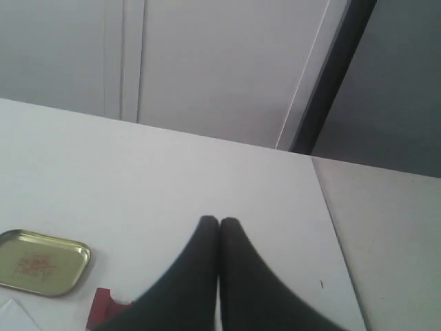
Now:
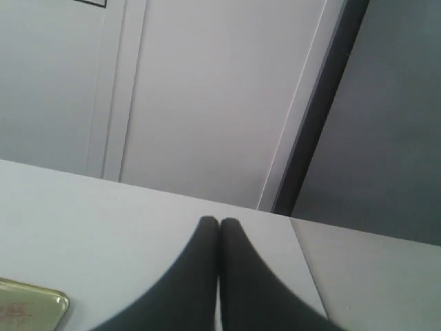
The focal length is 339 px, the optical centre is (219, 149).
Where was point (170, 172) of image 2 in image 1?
[186, 110]
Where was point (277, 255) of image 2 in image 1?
[297, 198]
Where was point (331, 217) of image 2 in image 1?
[354, 153]
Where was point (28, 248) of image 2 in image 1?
[48, 198]
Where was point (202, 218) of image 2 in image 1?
on the gripper
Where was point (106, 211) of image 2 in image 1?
[122, 156]
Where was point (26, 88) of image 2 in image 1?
[26, 23]
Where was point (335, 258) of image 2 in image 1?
[357, 199]
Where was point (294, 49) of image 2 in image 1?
out of view
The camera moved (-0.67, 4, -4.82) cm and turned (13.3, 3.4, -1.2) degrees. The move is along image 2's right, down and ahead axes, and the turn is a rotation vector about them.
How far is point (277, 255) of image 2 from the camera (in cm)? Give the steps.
Match in image 1: (297, 198)
Lens distortion: small
With the camera's turn undone = (297, 198) rotated by (-13.3, -3.4, 1.2) degrees = (278, 283)
Shift in y = 283 - 255 = 28 px
Pixels from centre = 283 - 149 = 134 px
Depth = (focal length * move down - pixels from centre * move ahead) / shift = (339 * 4 - 134 * (-4.82)) / 28 = (1356 - (-645.88)) / 28 = 2001.88 / 28 = 71.5 cm
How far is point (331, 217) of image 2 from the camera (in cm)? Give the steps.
Match in image 1: (354, 153)
Lens distortion: small
With the camera's turn undone = (354, 153) rotated by (-13.3, -3.4, 1.2) degrees = (334, 235)
Shift in y = 235 - 217 = 18 px
Pixels from centre = 235 - 149 = 86 px
Depth = (focal length * move down - pixels from centre * move ahead) / shift = (339 * 4 - 86 * (-4.82)) / 18 = (1356 - (-414.52)) / 18 = 1770.52 / 18 = 98.4 cm
